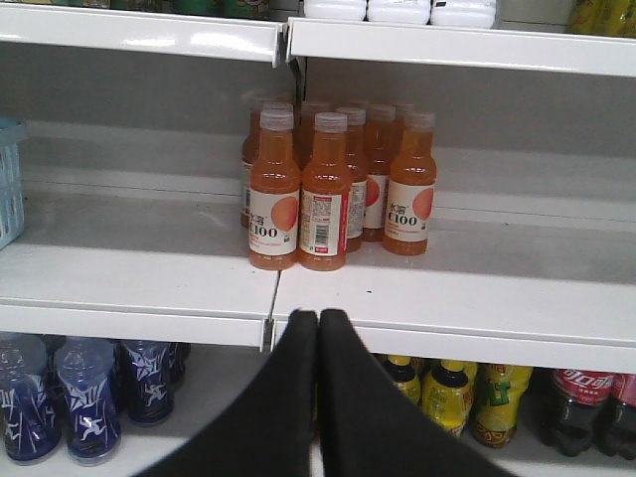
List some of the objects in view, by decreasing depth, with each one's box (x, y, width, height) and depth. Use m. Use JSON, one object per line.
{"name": "dark cola bottle", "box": [596, 374, 40, 86], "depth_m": 0.736}
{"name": "blue plastic bottle", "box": [121, 340, 53, 86], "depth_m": 0.727}
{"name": "yellow bottle", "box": [472, 364, 61, 84], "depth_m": 0.719}
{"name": "dark cola bottle", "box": [541, 369, 72, 88], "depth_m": 0.718}
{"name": "orange juice bottle", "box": [393, 102, 21, 55], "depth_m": 0.708}
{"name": "orange juice bottle", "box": [240, 97, 53, 131], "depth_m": 0.707}
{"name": "orange juice bottle", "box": [362, 104, 34, 137], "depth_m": 0.684}
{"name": "blue plastic bottle", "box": [0, 333, 61, 131], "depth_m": 0.669}
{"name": "orange juice bottle", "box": [383, 112, 53, 143], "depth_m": 0.658}
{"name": "blue plastic bottle", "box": [55, 337, 66, 128], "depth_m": 0.642}
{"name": "orange juice bottle", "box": [337, 107, 32, 145], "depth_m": 0.642}
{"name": "yellow bottle", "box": [421, 360, 52, 77], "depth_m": 0.641}
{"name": "orange juice bottle", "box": [294, 101, 35, 68], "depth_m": 0.617}
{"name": "orange juice bottle", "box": [299, 113, 53, 158], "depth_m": 0.596}
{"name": "orange juice bottle", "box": [249, 109, 51, 161], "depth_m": 0.590}

